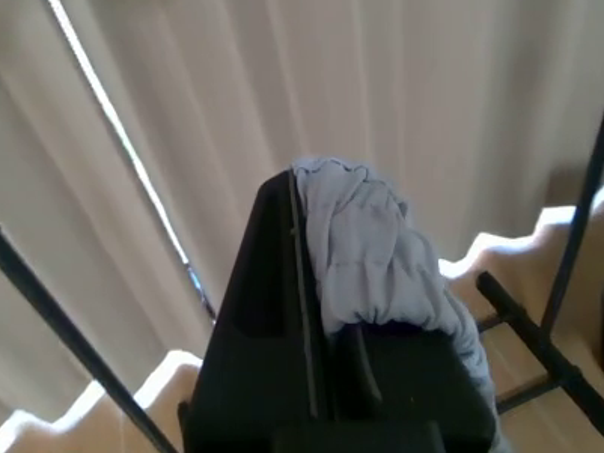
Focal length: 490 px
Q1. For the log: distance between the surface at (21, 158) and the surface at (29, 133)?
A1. Straight line: 3.9 centimetres.

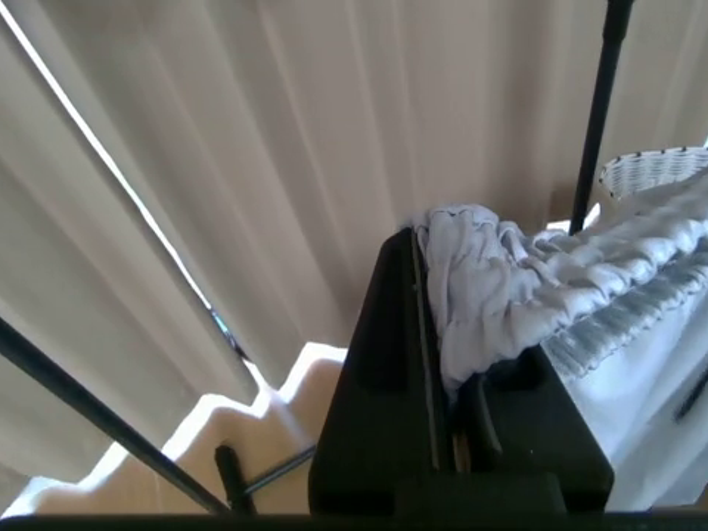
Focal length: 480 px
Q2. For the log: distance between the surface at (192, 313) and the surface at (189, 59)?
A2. Straight line: 43.4 centimetres.

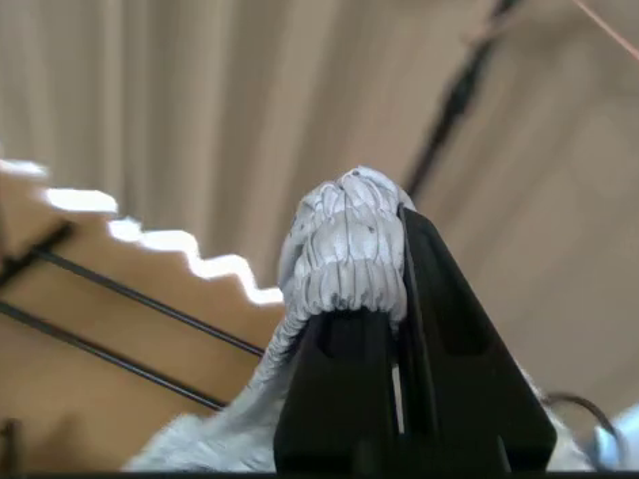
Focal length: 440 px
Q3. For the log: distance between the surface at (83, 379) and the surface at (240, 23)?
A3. Straight line: 72.3 centimetres.

